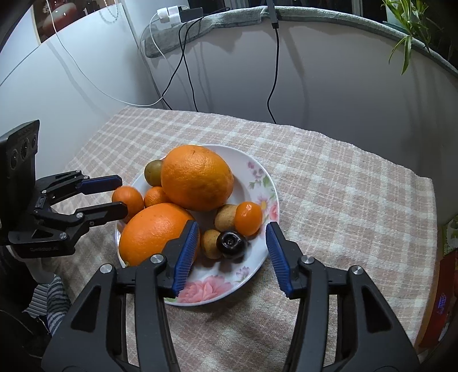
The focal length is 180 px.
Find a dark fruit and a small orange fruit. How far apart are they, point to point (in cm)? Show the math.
Dark fruit: pixel (231, 243), depth ≈ 12.8 cm
Small orange fruit: pixel (248, 212), depth ≈ 14.0 cm
Gap in the image plane ≈ 2.6 cm
Depth gap = 14.0 − 12.8 = 1.2 cm
Distance = √(gap in the image plane² + depth gap²) = √(2.6² + 1.2²) = 2.9 cm
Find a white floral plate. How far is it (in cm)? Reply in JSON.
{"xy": [212, 279], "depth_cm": 12.9}
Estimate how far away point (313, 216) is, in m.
0.168
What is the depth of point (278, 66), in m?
0.312
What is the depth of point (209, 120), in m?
0.307
